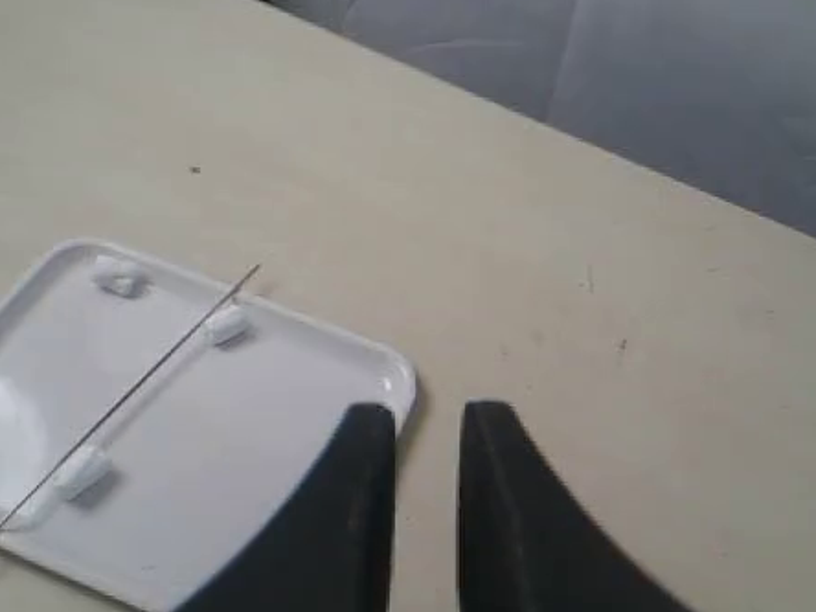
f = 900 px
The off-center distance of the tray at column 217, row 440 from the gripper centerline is 12.3 cm left.
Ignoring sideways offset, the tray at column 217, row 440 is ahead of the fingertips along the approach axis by 35.9 cm.
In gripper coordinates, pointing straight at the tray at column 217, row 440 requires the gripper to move down.
